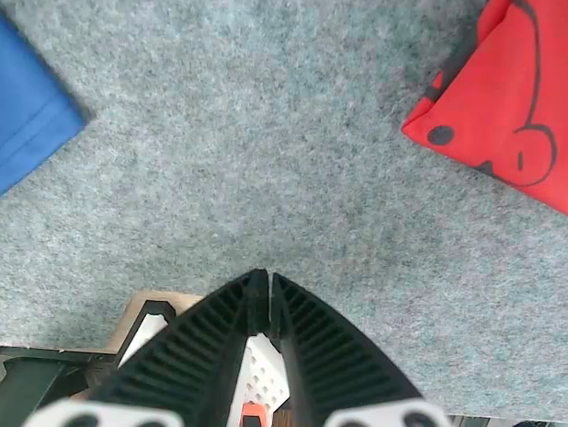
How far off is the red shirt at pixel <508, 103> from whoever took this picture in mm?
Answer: 148 millimetres
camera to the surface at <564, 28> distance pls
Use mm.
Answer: 135 millimetres
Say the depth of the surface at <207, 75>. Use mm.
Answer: 172 millimetres
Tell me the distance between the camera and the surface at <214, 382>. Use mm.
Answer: 89 millimetres
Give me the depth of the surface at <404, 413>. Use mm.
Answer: 74 millimetres
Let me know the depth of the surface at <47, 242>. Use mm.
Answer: 229 millimetres
